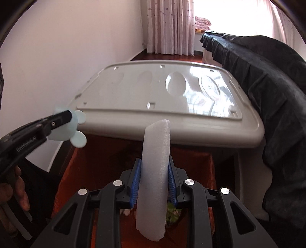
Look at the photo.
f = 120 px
Q1. How far does the camera sit from the white foam strip @ 155,172, in inches?
A1. 3.9

Q2. Where along the depth axis is pixel 123,155, counting from the camera, in inches?
A2. 13.1

Q3. Given pixel 203,102 and pixel 114,48, return the one farther from the camera.
A3. pixel 114,48

Q4. Can you tell if pixel 74,160 is more than 6.2 inches away from the camera? (Y/N)
A4. Y

Q5. Quick one: depth of the lid @ 172,99, in inches?
A5. 12.2

Q6. Along the camera's viewing axis, how much farther is pixel 92,155 than pixel 77,135, in inches?
A6. 6.4

Q7. what depth is pixel 103,128 at
[inches]
A7. 10.1

